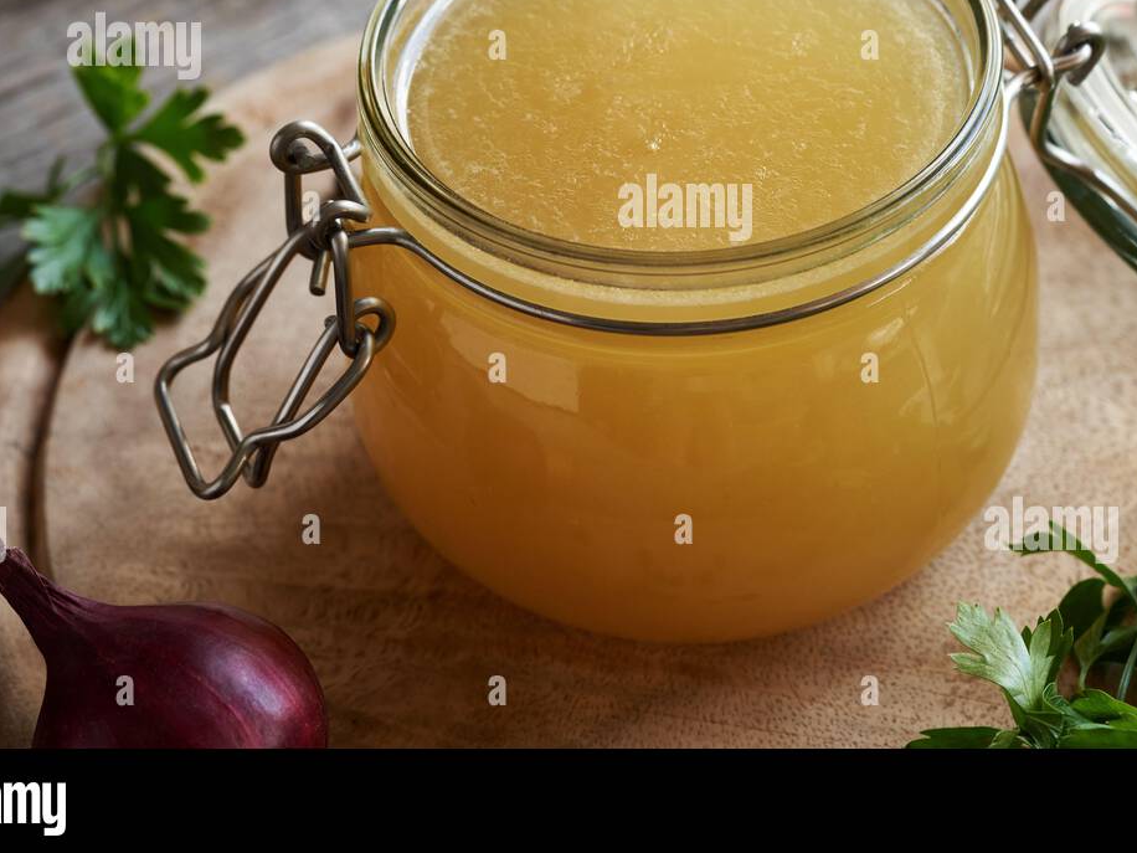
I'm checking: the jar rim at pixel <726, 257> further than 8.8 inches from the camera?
yes
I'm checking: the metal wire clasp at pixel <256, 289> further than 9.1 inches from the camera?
yes
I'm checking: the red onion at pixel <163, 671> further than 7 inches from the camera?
yes
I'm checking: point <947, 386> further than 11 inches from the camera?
yes
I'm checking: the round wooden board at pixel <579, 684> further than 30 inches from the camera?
no
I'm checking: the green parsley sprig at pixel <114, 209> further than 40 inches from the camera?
no
